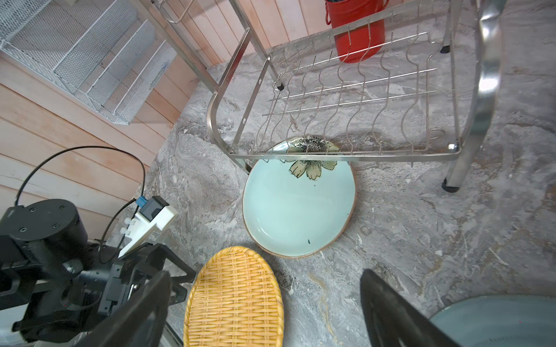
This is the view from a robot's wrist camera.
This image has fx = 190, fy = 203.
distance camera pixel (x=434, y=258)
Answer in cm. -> 22
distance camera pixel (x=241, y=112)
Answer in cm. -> 54
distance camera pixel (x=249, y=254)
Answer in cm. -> 31
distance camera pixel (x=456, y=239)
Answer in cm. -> 21
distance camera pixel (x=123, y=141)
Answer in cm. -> 67
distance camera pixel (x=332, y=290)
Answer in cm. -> 25
